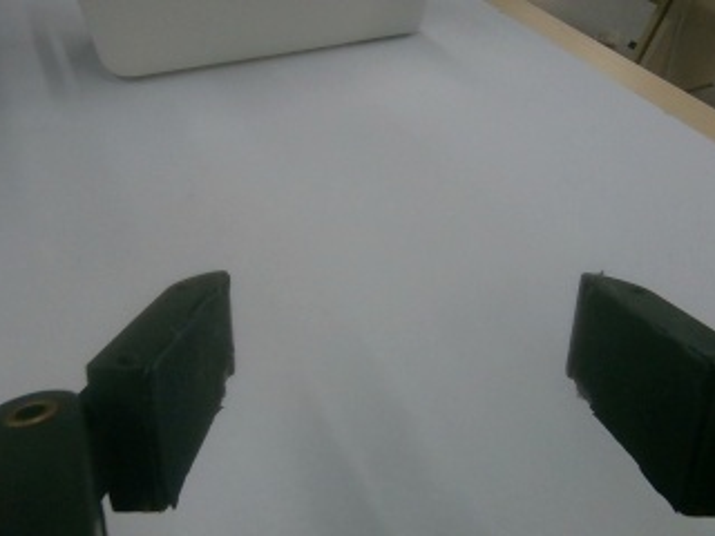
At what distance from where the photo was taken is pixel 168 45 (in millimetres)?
330

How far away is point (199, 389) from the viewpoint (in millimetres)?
80

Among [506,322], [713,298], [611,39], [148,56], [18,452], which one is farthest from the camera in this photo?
[611,39]

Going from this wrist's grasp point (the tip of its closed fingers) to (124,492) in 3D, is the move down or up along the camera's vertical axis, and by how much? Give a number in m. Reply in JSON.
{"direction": "down", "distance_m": 0.025}

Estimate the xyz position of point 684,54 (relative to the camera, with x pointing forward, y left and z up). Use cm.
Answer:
(169.1, -114.9, 74.9)

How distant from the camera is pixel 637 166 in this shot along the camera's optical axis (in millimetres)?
325

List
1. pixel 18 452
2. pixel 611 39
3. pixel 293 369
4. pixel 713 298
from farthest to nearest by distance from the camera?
1. pixel 611 39
2. pixel 713 298
3. pixel 293 369
4. pixel 18 452

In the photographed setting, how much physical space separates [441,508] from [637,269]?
17.3 cm

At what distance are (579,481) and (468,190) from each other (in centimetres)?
16.9

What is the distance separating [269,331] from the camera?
21.6cm

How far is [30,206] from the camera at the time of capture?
253mm

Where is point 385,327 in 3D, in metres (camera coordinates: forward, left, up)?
(0.223, -0.013, -0.027)

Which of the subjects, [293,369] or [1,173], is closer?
[293,369]

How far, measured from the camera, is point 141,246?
242mm

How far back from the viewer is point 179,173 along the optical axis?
280 millimetres

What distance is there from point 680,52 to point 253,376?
2.04 metres

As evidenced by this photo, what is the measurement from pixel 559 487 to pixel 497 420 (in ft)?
0.10

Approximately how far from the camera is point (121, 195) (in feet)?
0.87

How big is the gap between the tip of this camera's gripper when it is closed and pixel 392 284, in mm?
128

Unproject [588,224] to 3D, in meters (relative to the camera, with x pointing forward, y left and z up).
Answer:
(0.282, -0.135, 0.025)

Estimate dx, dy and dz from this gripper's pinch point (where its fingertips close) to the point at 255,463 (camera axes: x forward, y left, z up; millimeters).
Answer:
(66, 46, -66)

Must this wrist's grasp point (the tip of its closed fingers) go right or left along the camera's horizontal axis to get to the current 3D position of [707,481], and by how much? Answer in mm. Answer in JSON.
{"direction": "right", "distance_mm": 42}

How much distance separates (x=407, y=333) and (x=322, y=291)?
0.04 meters

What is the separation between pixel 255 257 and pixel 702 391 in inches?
8.01

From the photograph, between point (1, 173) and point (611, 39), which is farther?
point (611, 39)

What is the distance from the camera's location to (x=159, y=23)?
31.7 cm

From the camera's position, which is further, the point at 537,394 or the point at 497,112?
the point at 497,112
